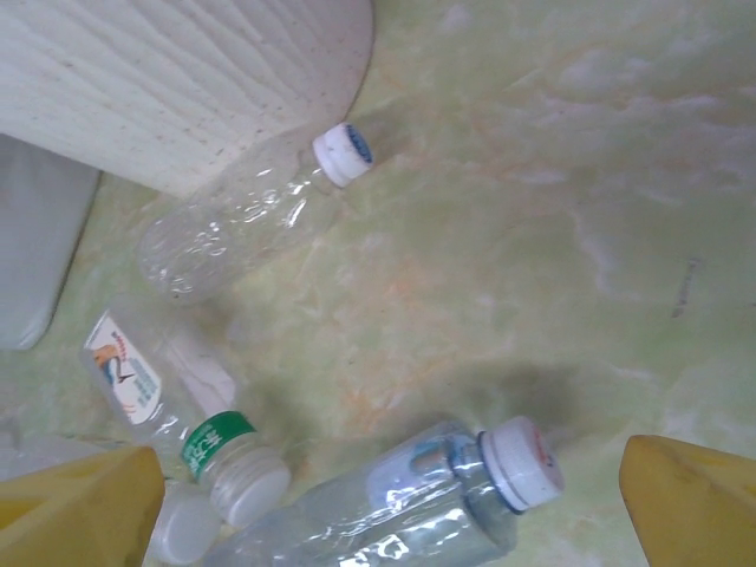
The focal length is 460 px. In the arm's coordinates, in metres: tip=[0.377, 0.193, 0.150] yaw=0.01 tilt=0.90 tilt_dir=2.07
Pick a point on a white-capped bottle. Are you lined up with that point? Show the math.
White-capped bottle: pixel (402, 502)
Going straight down, the gripper lands at: (517, 452)
Offset right in the picture ≈ -0.044 m
Offset up in the picture ≈ -0.018 m
Picture right, in the arm's axes = (cos(yaw), sin(yaw)) = (cos(0.01), sin(0.01)) = (1.000, 0.010)
Picture up, in the arm's axes = (-sin(yaw), cos(yaw)) = (-0.010, 1.000)
Move = offset right × picture right + offset up × picture up = -0.044 × (1.000, 0.010) + (-0.018) × (-0.010, 1.000) = (-0.044, -0.018) m
New position = tip + move = (0.377, 0.193) + (-0.044, -0.018) = (0.333, 0.175) m
Distance to move = √((-0.044)² + (-0.018)²) = 0.048 m
Lined up (within 0.02 m)? 0.048 ≥ 0.02, so no
